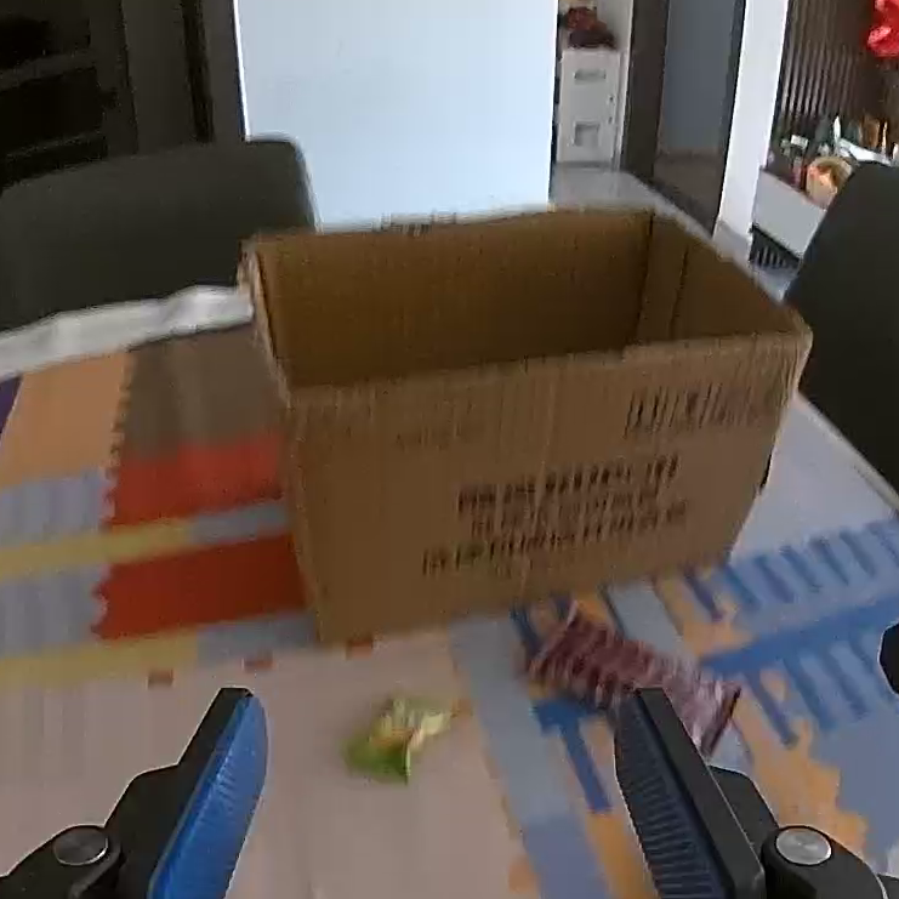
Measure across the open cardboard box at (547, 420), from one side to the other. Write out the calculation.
Real span ≈ 20.3 cm
Opposite edges: (509, 214), (579, 592)
Span in pixels = √((579 − 509)² + (592 − 214)²) = 384 px
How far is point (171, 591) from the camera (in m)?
0.385
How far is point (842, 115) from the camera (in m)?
2.116
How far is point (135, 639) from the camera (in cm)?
36.0
